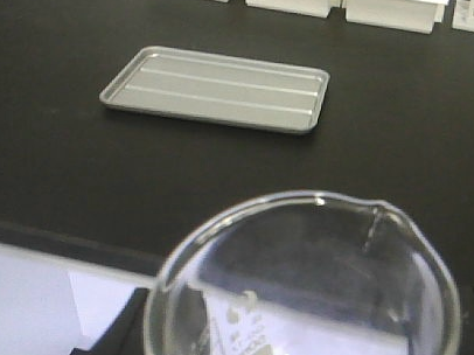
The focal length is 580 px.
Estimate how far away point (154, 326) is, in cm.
9.8
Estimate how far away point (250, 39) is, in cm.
79.6
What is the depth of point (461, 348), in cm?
9.6
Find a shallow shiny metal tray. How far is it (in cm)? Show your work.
Pixel: (175, 83)
Opposite edges: (117, 74), (321, 103)
Span in pixels = √((321 − 117)² + (103 − 74)²) = 206 px
True span ≈ 23.5 cm
Distance from the camera = focal length × true span ÷ span in pixels = 580 × 23.5 ÷ 206 = 66.2 cm
